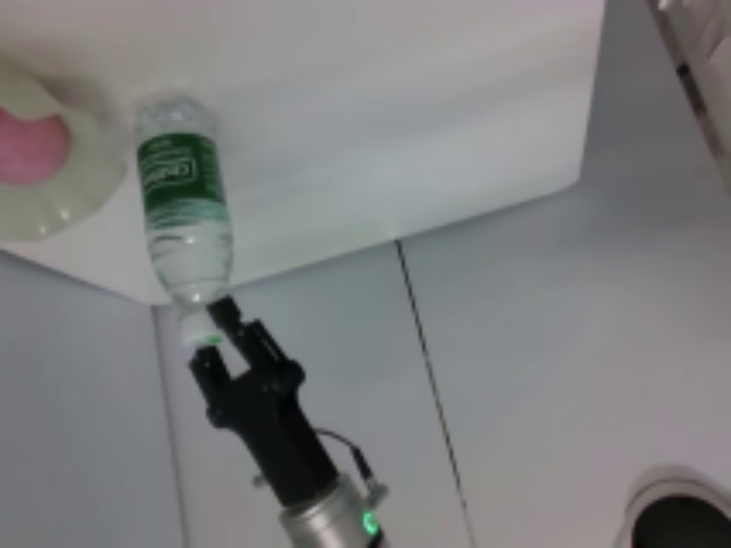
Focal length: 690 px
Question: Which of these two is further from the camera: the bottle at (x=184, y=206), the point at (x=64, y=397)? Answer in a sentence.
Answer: Between the point at (x=64, y=397) and the bottle at (x=184, y=206), the one that lies farther from the camera is the point at (x=64, y=397).

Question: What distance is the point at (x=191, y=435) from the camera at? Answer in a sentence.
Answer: The camera is separated from the point at (x=191, y=435) by 91.2 cm.

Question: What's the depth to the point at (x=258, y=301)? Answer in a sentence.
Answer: The distance between the lens and the point at (x=258, y=301) is 95.5 cm.

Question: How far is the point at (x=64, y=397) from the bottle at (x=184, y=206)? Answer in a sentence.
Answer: The bottle at (x=184, y=206) lies at a distance from the point at (x=64, y=397) of about 36.2 cm.

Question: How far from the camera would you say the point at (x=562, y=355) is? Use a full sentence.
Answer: The distance between the camera and the point at (x=562, y=355) comes out to 84.8 cm.

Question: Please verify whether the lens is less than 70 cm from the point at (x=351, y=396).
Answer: no

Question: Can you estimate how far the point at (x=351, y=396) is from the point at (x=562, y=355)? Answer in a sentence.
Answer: Measured point to point, the point at (x=562, y=355) and the point at (x=351, y=396) are 26.9 cm apart.

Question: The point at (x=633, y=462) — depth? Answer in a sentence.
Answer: Looking through the camera, the point at (x=633, y=462) is about 79.9 cm away.

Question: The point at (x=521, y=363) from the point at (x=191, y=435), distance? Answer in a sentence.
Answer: Taking depth into account, the point at (x=521, y=363) and the point at (x=191, y=435) are 43.6 cm apart.

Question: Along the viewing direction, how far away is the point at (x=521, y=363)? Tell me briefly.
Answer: The point at (x=521, y=363) is at a depth of 85.6 cm.

